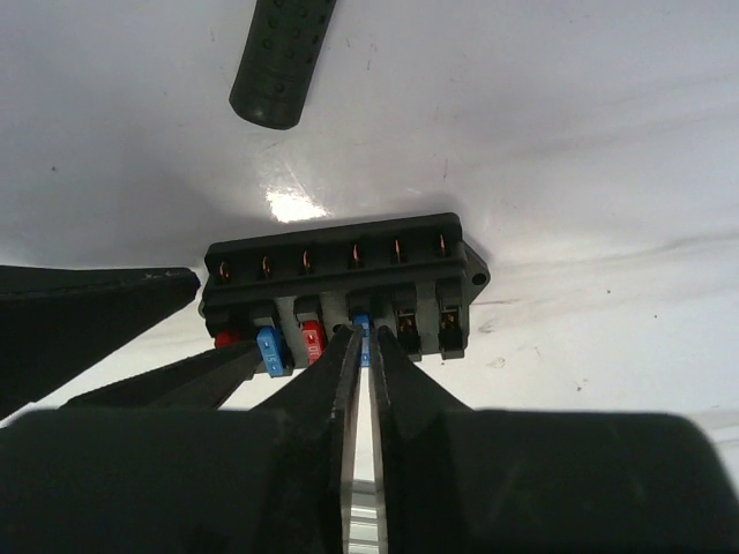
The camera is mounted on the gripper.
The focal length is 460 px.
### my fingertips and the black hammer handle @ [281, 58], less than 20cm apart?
yep

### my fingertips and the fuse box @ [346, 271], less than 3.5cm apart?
yep

